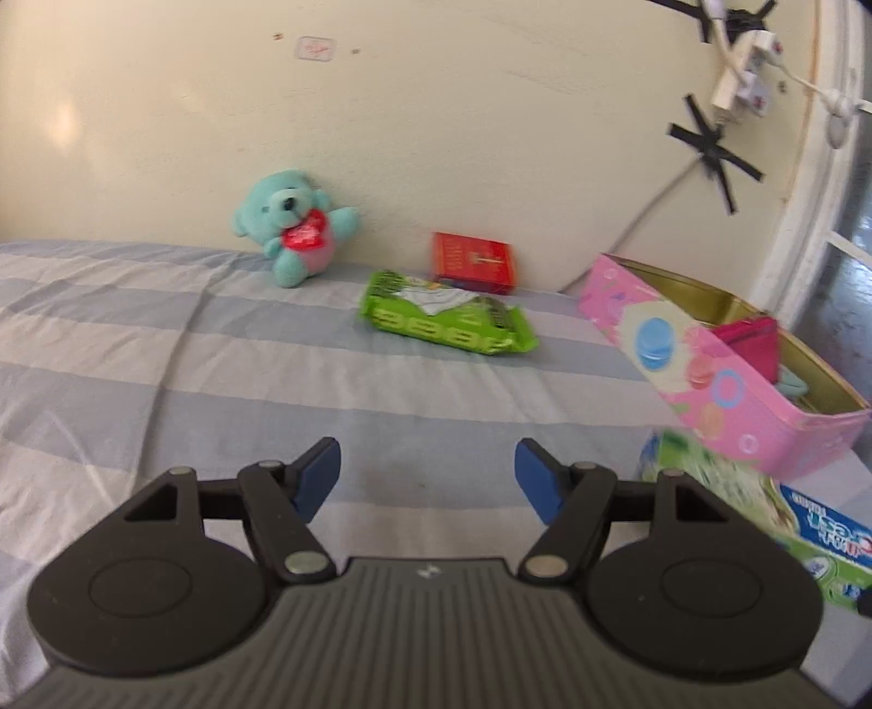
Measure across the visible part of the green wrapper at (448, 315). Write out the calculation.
Physical size ≈ 12.6 cm
Opposite edges: (364, 294), (536, 338)
Size in pixels = sqrt((536 - 364)^2 + (338 - 294)^2) = 178 px
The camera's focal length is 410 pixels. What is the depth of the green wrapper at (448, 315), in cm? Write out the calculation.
Distance from the camera = focal length * physical size / size in pixels = 410 * 12.6 / 178 = 29.0 cm
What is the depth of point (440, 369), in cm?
26.2
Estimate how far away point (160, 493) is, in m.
0.074
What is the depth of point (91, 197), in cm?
30.3
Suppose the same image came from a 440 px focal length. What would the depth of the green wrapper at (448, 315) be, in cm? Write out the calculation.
Distance from the camera = focal length * physical size / size in pixels = 440 * 12.6 / 178 = 31.1 cm
